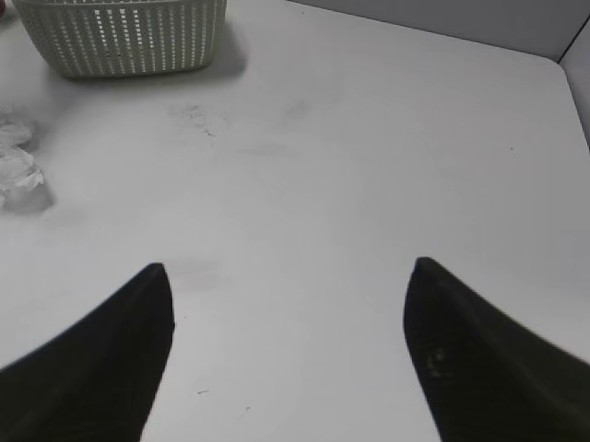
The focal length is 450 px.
Which way, up or down in its own camera frame, should the end effector shift to point directly at the basket at pixel x=120, y=35?
Up
Forward distance along the gripper's pointing direction, fingertips to the twisted scrap at pixel x=17, y=166 (centimetres)? Round it. Spell it out.
Twenty-six centimetres
Can you see if the twisted scrap at pixel x=17, y=166 is left of the fingertips? Yes or no?
Yes
How far is the basket at pixel x=120, y=35 in front of your fingers, counting only the gripper's forward direction (centimetres)? Round it. Spell it out.
Thirty-seven centimetres
From the jaws, how far left or right is the basket at pixel x=120, y=35 (centimetres)? Round it. Spell it out.
Left: sixteen centimetres
